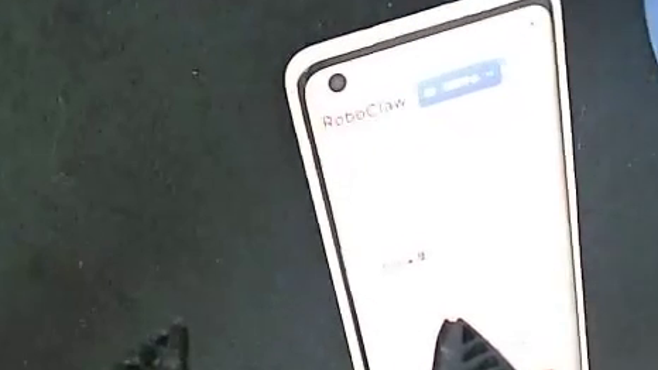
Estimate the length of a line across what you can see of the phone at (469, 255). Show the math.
Physical span ≈ 7.5 cm
Opposite edges: (327, 265), (580, 248)
Apparent span = √((580 - 327)² + (265 - 248)²) = 254 px
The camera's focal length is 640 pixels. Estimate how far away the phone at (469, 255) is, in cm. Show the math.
Depth = focal length · physical span / apparent span = 640 · 7.5 / 254 = 18.9 cm
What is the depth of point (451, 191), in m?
0.182
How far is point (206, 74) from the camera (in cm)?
16.8
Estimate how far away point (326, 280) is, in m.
0.193
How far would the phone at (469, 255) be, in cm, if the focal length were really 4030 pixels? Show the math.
Depth = focal length · physical span / apparent span = 4030 · 7.5 / 254 = 119.0 cm
